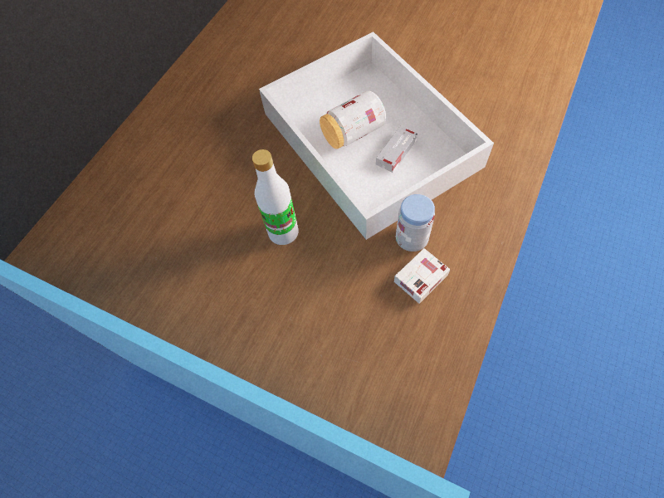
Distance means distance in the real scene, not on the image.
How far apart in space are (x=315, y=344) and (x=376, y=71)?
26.36 inches

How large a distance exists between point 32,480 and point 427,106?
1498 millimetres

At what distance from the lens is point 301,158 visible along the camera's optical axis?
1.023 meters

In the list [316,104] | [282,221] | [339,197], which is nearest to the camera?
[282,221]

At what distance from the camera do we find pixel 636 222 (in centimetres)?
167.4

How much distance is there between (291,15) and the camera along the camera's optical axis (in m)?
1.248

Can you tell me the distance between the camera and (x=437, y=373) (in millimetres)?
799

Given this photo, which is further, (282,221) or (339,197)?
(339,197)

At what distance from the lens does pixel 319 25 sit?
1224 millimetres

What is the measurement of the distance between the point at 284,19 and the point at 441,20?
0.404m

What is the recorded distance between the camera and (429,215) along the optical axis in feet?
2.674

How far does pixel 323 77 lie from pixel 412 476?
854mm

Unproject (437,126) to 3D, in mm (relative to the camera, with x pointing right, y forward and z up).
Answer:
(231, 1043, 267)

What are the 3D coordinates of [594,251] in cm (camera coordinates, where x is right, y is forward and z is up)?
(89.6, 163.1, -0.7)

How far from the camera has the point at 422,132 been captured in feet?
3.405

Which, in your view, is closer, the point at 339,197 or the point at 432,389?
the point at 432,389

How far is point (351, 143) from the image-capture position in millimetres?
1012
